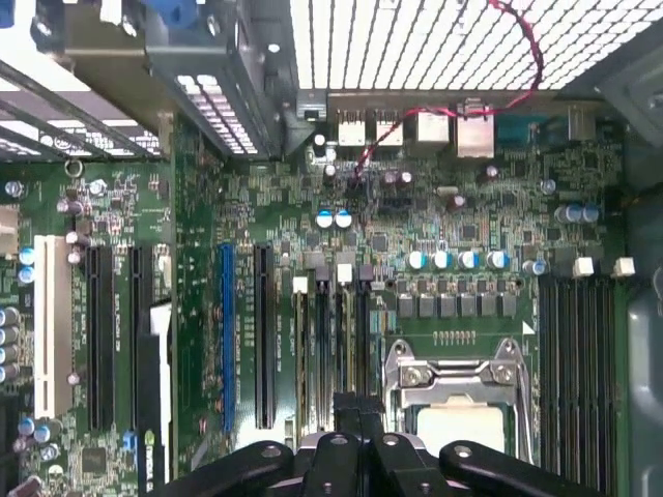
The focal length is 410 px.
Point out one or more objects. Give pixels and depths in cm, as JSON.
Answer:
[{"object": "CPU socket", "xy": [456, 399], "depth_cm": 20.2}]

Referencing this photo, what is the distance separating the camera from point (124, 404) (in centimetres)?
20.4

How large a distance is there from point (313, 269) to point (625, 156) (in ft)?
0.57

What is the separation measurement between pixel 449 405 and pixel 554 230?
104 mm

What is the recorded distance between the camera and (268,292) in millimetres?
203

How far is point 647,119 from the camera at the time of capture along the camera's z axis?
15.6 cm

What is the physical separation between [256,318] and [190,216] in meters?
0.07

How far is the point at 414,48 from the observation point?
13.7cm

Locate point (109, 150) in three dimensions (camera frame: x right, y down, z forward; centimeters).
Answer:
(-10.3, -4.9, 19.1)

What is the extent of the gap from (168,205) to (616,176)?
0.23 m

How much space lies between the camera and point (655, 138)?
160mm

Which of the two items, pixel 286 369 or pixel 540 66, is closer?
pixel 540 66

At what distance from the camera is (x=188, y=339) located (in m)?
0.15

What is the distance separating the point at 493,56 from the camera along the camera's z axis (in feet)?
0.47

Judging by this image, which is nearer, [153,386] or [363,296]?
[153,386]

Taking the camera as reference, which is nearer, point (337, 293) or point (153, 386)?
point (153, 386)

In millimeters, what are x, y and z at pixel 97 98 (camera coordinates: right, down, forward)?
(-73, -49, 129)

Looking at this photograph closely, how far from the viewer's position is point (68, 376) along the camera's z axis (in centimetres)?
19.2
